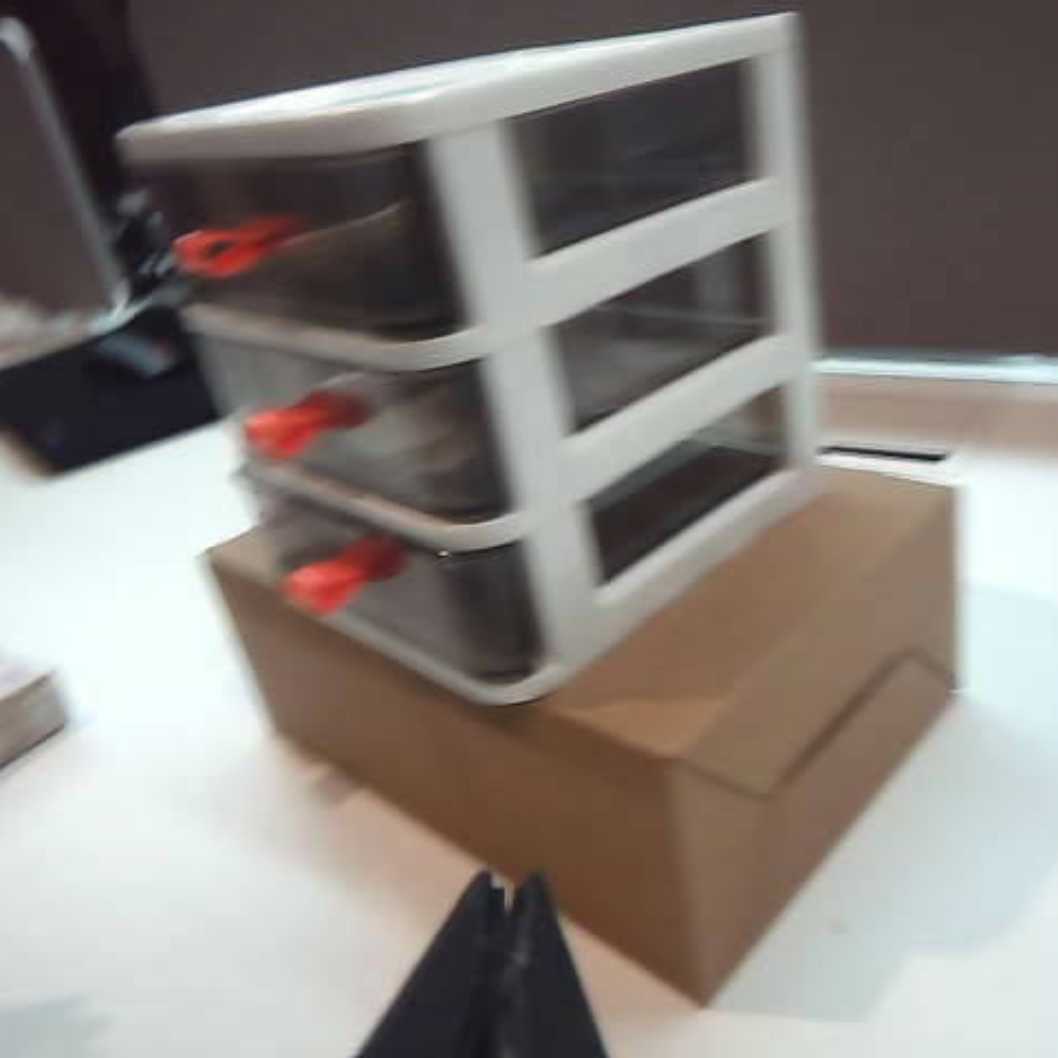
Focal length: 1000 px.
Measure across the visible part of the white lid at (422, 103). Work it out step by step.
Real size: about 19.5 cm
Endpoints: (126, 158), (791, 35)
Apparent size = sqrt((791 - 126)^2 + (158 - 35)^2) = 676 px
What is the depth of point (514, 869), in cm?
33.4
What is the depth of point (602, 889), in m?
0.301
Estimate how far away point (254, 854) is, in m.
0.373
